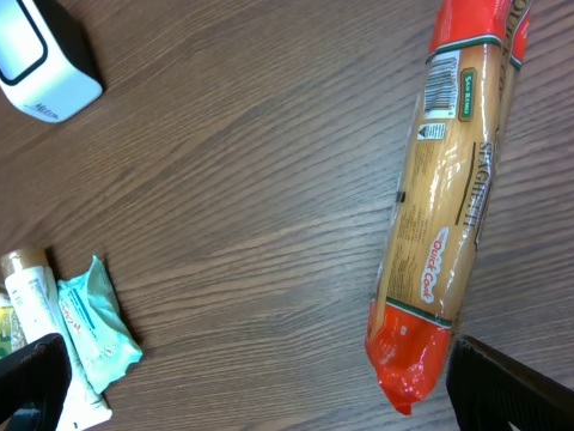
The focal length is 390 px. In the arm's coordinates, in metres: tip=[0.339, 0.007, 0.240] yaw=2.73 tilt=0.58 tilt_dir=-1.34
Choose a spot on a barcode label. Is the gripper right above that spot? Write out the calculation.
Barcode label: pixel (441, 89)
Spot straight below the gripper: (367, 262)
Offset right in the image: about 0.055 m
Offset up in the image: about 0.124 m
Image right, in the arm's axes = (cos(yaw), sin(yaw)) = (cos(2.73), sin(2.73)) = (-0.916, 0.400)
Image up, in the arm's axes = (-sin(yaw), cos(yaw)) = (-0.400, -0.916)
Move = offset right * image right + offset up * image up = 0.055 * (-0.916, 0.400) + 0.124 * (-0.400, -0.916) = (-0.100, -0.092) m
Goal = tip + move = (0.339, 0.007) + (-0.100, -0.092) = (0.239, -0.085) m
Distance to move = sqrt((-0.100)^2 + (-0.092)^2) = 0.136 m
Lined up (within 0.02 m)? 0.136 >= 0.02, so no
